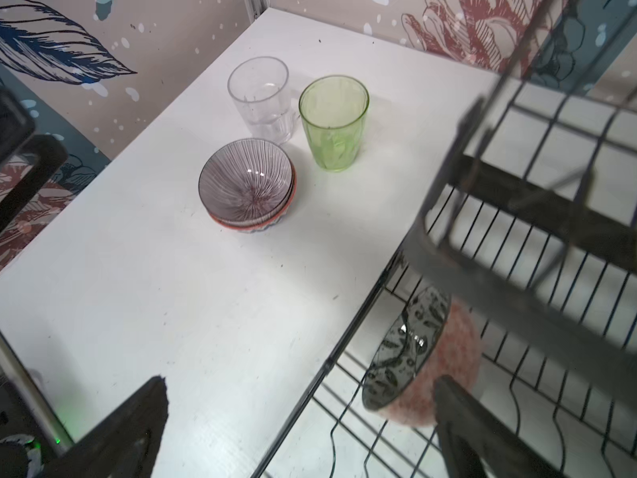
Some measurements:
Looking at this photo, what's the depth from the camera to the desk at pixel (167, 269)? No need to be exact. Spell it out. thirty-five centimetres
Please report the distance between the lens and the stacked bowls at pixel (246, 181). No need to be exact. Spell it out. thirty-six centimetres
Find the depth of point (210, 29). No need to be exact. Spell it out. fifty-five centimetres
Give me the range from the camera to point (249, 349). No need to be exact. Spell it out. thirty-one centimetres
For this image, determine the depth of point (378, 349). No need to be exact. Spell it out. twenty-nine centimetres
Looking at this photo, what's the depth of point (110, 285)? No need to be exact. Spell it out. thirty-five centimetres
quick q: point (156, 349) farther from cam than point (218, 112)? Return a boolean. false
